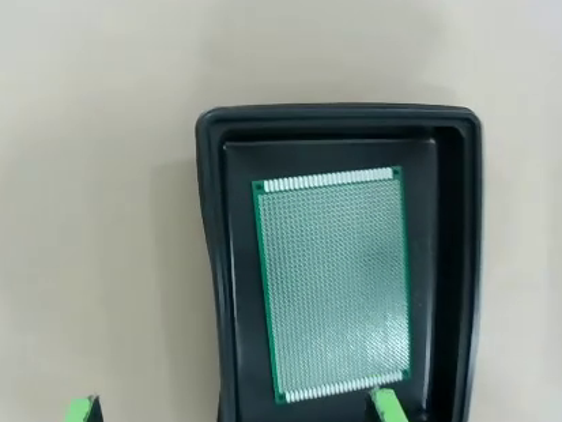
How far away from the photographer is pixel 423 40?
256 millimetres

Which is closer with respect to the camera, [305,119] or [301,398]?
[305,119]

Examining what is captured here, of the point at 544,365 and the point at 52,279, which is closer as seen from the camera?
the point at 52,279

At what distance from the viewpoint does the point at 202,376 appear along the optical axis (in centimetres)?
24.3

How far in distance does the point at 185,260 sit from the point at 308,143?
84 millimetres

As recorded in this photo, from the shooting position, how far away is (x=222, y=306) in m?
0.211

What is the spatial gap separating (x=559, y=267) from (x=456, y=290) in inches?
3.96

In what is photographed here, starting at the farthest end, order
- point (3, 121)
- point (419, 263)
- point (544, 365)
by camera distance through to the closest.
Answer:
point (544, 365) > point (419, 263) > point (3, 121)

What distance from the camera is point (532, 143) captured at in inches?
10.86

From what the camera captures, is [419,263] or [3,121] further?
[419,263]

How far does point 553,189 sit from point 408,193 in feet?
0.359

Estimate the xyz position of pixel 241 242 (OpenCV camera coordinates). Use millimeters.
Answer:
(-19, 16, 240)

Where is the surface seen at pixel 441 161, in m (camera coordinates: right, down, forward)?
(0.086, -0.027, 0.252)

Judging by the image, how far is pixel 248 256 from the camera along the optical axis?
242 mm

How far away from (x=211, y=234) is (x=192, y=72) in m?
0.083

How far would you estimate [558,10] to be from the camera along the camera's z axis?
27.6 centimetres

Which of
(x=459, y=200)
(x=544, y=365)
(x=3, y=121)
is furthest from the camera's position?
(x=544, y=365)

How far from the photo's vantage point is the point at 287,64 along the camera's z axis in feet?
0.792

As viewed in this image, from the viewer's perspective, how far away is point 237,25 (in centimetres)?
23.5

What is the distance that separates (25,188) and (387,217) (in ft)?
0.609

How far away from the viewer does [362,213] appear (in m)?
0.252

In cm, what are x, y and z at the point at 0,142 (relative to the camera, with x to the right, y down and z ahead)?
(-13.7, -3.7, 21.4)

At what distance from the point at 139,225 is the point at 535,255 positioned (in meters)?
0.237
